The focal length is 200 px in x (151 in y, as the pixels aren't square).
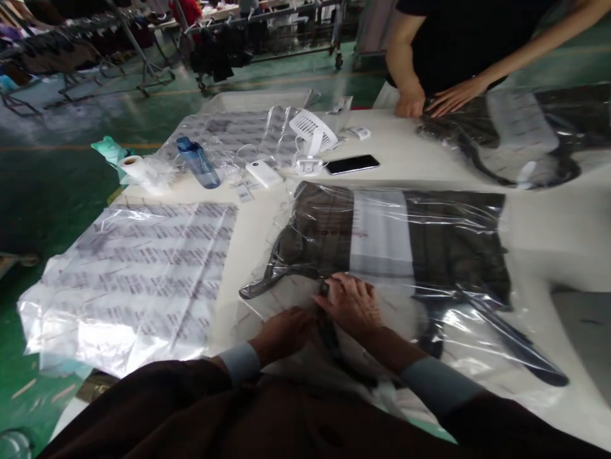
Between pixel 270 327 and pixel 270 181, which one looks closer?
pixel 270 327

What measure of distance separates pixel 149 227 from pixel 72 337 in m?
0.410

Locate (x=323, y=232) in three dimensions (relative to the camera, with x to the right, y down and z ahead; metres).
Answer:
(0.038, 0.009, 0.518)

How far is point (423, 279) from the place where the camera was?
0.493m

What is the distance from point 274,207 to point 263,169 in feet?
0.640

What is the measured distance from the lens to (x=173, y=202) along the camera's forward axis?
0.587m

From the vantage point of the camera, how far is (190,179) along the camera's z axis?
634mm

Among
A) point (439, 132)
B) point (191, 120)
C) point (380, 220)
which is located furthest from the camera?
point (191, 120)

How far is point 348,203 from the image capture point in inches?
21.34

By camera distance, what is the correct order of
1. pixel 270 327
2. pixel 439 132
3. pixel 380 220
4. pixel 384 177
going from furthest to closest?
pixel 439 132 > pixel 384 177 > pixel 380 220 > pixel 270 327

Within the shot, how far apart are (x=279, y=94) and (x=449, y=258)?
1.824 metres

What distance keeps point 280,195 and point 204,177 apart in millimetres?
259

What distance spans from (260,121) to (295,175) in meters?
0.466

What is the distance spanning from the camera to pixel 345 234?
512mm

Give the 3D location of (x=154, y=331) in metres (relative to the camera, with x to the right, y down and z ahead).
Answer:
(-0.335, 0.307, 0.387)

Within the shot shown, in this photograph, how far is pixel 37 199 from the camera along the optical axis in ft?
4.129

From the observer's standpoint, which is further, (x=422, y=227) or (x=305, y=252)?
(x=422, y=227)

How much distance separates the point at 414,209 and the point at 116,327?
2.632ft

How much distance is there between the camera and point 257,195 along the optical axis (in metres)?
0.627

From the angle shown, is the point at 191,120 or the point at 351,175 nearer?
the point at 351,175

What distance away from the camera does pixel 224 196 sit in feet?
2.015

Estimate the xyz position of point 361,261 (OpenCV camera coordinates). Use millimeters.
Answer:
(111, 90, 478)

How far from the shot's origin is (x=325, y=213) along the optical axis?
536 millimetres
